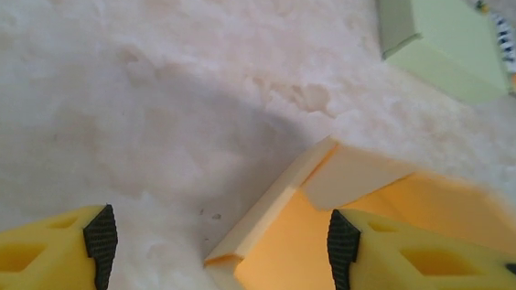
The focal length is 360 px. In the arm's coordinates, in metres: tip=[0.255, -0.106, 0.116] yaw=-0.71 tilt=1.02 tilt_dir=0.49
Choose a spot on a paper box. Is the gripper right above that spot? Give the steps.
Paper box: pixel (269, 264)
Spot straight below the gripper: (112, 245)
Offset right in the image ≈ 0.092 m
Offset up in the image ≈ -0.008 m
Image right, in the arm's axes = (cos(yaw), sin(yaw)) = (cos(-0.71), sin(-0.71)) = (0.758, -0.652)
Image up, in the arm's axes = (-sin(yaw), cos(yaw)) = (0.652, 0.758)
Move = offset right × image right + offset up × image up = 0.092 × (0.758, -0.652) + (-0.008) × (0.652, 0.758) = (0.065, -0.066) m
Target = tip + move = (0.255, -0.106) + (0.065, -0.066) = (0.320, -0.172) m
Length of the move = √(0.065² + (-0.066)²) = 0.093 m
Lined up (within 0.02 m)? 0.093 ≥ 0.02, so no
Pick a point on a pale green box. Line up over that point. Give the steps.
Pale green box: pixel (434, 36)
Spot straight below the gripper: (112, 245)
Offset right in the image ≈ 0.268 m
Offset up in the image ≈ 0.191 m
Image right, in the arm's axes = (cos(yaw), sin(yaw)) = (cos(-0.71), sin(-0.71)) = (0.758, -0.652)
Image up, in the arm's axes = (-sin(yaw), cos(yaw)) = (0.652, 0.758)
Move = offset right × image right + offset up × image up = 0.268 × (0.758, -0.652) + 0.191 × (0.652, 0.758) = (0.328, -0.030) m
Target = tip + move = (0.255, -0.106) + (0.328, -0.030) = (0.583, -0.136) m
Length of the move = √(0.328² + (-0.030)²) = 0.329 m
Lined up before moving (within 0.02 m)? 0.329 ≥ 0.02, so no
